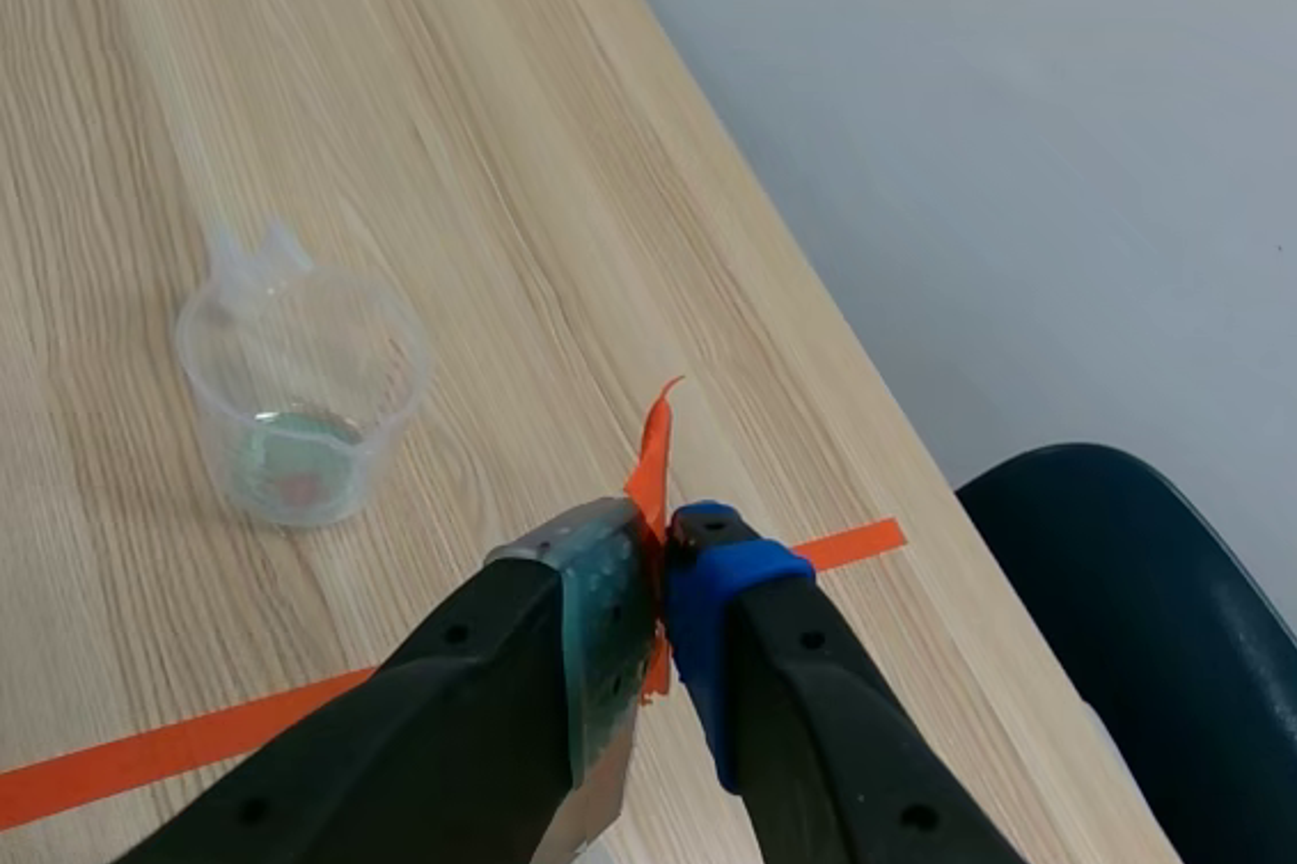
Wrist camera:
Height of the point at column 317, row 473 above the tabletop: 6.2 cm
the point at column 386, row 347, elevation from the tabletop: 6.3 cm
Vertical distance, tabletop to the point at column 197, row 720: 0.0 cm
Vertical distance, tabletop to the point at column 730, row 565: 31.3 cm
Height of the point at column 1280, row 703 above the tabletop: 6.2 cm
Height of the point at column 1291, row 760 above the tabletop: 5.3 cm
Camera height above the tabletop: 39.7 cm
